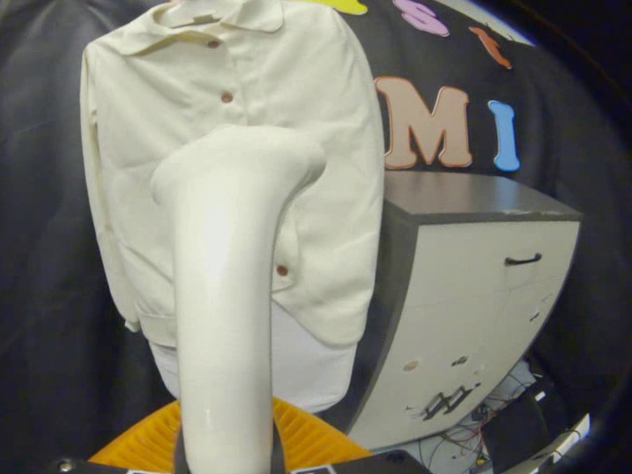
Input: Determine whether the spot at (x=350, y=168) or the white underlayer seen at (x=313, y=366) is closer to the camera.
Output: The spot at (x=350, y=168).
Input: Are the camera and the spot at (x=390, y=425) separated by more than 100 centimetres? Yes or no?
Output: No.
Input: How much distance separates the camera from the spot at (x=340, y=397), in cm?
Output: 45 centimetres.
